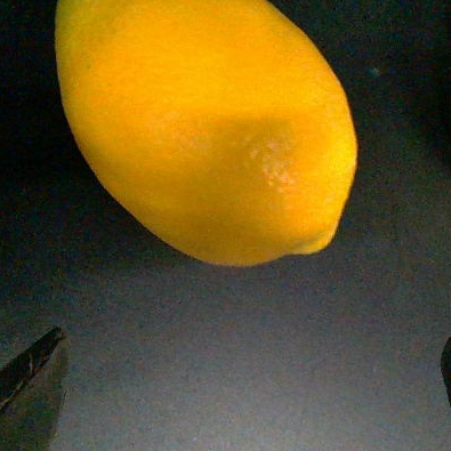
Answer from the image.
(1) What offset, measured in the gripper's frame, separates the fingertips from the lemon near x=208, y=112 (meters)? Roughly is fine. Use signs: + is right and up and forward.
Solution: (-0.01, 0.05, 0.02)
